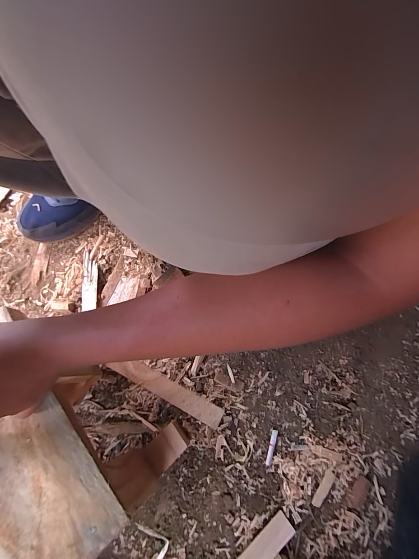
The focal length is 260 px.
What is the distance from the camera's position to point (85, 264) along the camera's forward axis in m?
0.49

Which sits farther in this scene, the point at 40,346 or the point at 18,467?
the point at 18,467

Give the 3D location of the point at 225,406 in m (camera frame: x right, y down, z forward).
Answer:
(0.024, 0.199, 0.411)

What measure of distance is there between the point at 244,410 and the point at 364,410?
0.18 m

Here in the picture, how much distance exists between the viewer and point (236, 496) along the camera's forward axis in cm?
36.4

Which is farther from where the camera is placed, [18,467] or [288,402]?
[288,402]

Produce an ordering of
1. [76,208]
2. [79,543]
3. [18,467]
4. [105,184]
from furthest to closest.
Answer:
[76,208], [18,467], [79,543], [105,184]

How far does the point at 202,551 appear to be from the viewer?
342 millimetres

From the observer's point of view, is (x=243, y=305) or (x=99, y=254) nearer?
(x=243, y=305)

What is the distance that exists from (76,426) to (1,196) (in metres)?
0.51

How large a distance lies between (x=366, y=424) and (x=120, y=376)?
39.0 cm

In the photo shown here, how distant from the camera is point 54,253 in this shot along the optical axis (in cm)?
50.5

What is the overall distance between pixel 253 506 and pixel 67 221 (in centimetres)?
54.5

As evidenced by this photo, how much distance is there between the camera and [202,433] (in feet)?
1.29

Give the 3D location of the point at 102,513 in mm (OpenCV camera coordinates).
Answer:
(-96, 210, 235)

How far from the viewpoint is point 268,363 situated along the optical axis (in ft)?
1.46

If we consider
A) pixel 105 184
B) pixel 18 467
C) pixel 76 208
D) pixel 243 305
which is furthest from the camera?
pixel 76 208

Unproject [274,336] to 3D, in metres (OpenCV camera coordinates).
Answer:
(0.041, 0.037, 0.167)

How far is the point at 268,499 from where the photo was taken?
365 millimetres

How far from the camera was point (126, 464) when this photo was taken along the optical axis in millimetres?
305

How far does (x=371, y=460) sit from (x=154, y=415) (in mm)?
326

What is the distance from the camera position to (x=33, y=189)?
343 millimetres

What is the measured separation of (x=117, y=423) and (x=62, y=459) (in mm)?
149
